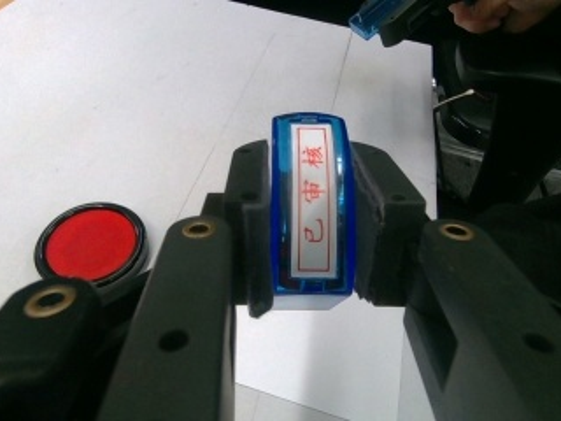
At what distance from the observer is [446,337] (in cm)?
7.6

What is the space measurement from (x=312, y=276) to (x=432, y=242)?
0.034 m

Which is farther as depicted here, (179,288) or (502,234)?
(502,234)

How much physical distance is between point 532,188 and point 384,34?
276 mm

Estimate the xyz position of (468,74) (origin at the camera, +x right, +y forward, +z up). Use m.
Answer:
(0.156, 0.314, 0.113)

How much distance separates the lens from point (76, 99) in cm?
35.1

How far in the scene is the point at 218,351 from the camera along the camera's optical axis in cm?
5.2

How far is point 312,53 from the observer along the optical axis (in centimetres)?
45.0

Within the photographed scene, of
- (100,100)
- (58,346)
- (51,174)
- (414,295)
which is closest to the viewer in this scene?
(58,346)

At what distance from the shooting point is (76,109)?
0.342 meters

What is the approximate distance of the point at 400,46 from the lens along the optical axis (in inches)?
19.11

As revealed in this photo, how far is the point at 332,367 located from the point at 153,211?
0.167m

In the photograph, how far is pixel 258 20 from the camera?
48.6 centimetres

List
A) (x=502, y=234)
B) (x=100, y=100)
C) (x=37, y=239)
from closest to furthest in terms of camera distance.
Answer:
1. (x=37, y=239)
2. (x=502, y=234)
3. (x=100, y=100)

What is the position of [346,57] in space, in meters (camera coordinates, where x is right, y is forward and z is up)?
(0.079, 0.455, 0.184)

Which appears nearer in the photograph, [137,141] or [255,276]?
[255,276]

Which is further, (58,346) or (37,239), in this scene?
(37,239)

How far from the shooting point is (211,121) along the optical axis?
0.354m

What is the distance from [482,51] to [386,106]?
109mm

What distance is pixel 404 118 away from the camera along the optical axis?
0.395 metres

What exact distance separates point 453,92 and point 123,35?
706 mm

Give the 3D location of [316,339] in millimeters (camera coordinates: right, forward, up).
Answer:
(23, 239, -81)

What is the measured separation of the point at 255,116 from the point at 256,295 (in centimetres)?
29.6
